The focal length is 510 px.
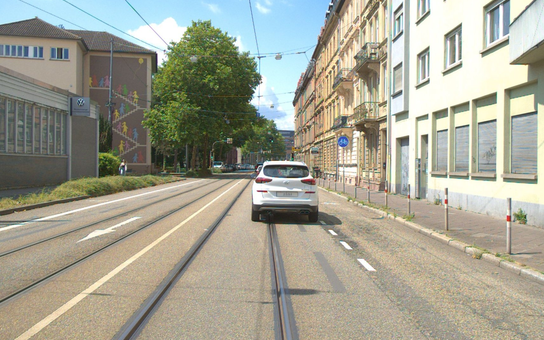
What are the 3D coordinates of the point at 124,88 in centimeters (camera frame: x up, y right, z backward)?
(919, -1747, -6130)

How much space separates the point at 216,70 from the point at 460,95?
40.7 metres

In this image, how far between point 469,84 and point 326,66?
38.9m

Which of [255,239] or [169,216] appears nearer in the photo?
[255,239]

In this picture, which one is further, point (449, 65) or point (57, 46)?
point (57, 46)

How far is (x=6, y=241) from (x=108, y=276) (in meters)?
4.18

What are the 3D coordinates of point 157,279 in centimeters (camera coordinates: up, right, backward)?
(-139, -153, -689)

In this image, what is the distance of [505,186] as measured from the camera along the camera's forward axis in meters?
14.6

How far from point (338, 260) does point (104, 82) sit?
57405 mm

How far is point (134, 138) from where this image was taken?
61.6m

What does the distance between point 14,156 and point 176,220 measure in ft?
57.4

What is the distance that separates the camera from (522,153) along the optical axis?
46.2ft

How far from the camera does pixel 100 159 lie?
42.2 m

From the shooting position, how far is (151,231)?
1158 centimetres

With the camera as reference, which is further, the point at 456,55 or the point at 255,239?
the point at 456,55

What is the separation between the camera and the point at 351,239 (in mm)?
10894

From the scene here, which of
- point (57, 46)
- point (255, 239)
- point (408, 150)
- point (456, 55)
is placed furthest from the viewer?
point (57, 46)

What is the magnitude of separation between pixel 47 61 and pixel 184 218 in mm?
47081

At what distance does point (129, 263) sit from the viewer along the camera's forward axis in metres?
7.81

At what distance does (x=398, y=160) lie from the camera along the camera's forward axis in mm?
26715

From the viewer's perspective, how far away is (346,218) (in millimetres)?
15260

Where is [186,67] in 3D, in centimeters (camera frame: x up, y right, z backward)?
(1060, -927, -5589)

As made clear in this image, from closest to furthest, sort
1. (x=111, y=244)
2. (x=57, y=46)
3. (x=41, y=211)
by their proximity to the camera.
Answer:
(x=111, y=244) < (x=41, y=211) < (x=57, y=46)
